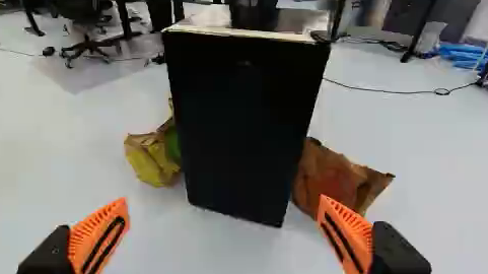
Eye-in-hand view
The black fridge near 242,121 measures 0.457 m across.
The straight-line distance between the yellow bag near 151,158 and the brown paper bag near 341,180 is 0.885 m.
